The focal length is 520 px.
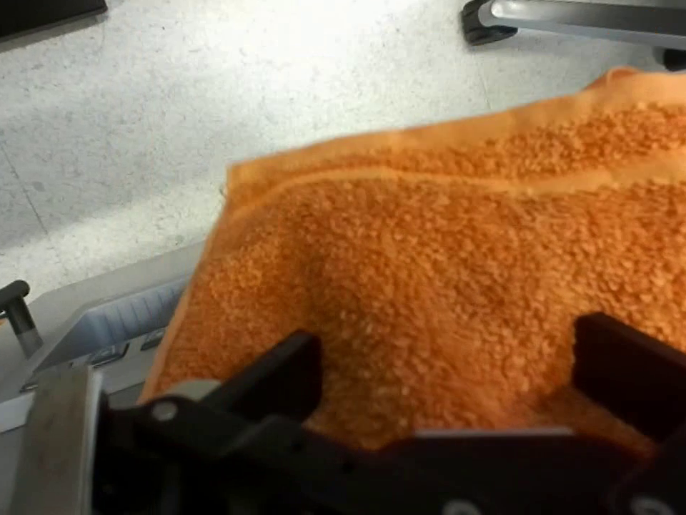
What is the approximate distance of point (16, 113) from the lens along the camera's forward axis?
2.033 ft

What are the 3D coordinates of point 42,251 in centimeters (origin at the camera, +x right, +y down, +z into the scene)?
(-37.8, -0.8, 66.3)

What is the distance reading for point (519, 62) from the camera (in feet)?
2.507

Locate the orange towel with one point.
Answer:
[497,243]

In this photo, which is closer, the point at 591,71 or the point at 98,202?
the point at 98,202

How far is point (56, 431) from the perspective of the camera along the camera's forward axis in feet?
0.294

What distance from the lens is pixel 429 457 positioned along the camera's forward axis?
0.088 metres

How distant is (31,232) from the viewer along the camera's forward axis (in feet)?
2.149

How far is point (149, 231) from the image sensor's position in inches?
27.21

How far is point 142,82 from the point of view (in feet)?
2.144

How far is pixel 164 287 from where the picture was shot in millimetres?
395

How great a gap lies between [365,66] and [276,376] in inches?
26.26

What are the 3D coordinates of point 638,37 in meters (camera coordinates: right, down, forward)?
(0.359, -0.267, 0.636)

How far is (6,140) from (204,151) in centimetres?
22.7

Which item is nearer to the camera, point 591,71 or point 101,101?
point 101,101

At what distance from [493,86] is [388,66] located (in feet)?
0.529

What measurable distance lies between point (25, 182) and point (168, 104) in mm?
197

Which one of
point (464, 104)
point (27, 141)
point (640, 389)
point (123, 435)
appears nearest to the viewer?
point (123, 435)
